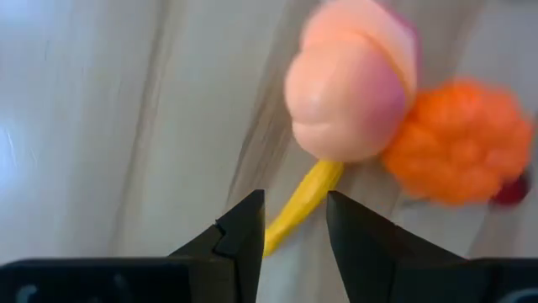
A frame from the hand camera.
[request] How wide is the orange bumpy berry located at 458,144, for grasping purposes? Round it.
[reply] 5 cm
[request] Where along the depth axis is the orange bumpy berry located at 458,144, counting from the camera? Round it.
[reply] 10 cm
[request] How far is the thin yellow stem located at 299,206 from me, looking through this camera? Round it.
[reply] 13 cm
